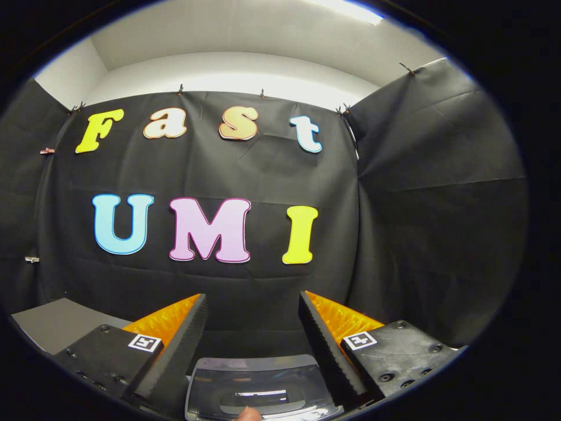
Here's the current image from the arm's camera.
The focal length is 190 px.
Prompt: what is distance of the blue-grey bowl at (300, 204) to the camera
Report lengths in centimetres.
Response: no blue-grey bowl visible

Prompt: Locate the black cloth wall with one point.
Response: (402, 193)

